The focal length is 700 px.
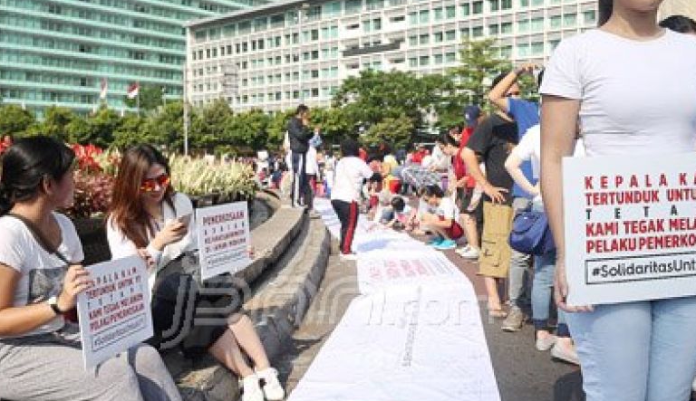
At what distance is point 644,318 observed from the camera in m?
2.23

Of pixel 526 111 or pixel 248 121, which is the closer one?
pixel 526 111

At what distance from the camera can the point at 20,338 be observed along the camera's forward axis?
304 centimetres

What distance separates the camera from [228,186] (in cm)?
1059

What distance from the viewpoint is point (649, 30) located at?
91.5 inches

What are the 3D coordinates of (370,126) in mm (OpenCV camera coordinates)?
(2328, -7833, 73980)

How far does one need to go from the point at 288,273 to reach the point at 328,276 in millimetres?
1482

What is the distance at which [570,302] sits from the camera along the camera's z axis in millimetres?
2176

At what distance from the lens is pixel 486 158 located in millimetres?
7073

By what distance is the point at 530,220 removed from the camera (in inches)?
200

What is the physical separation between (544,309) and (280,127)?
7112 cm

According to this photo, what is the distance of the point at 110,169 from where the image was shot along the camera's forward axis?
7.68 m

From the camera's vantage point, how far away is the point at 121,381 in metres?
2.99

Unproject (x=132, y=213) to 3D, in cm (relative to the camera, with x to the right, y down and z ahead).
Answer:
(-130, 8, 422)

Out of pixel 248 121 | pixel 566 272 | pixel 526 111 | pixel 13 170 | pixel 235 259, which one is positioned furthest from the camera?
pixel 248 121

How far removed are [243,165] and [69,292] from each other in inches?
395

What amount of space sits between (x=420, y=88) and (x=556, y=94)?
69.6 m

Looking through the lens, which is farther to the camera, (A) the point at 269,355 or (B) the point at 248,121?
(B) the point at 248,121

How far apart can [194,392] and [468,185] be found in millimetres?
6474

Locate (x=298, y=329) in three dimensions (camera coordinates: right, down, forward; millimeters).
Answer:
(-434, 1133, 6198)

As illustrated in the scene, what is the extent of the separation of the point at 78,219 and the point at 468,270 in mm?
5138

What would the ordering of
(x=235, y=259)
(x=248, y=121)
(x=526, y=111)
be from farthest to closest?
(x=248, y=121), (x=526, y=111), (x=235, y=259)

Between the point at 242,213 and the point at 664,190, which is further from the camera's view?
the point at 242,213
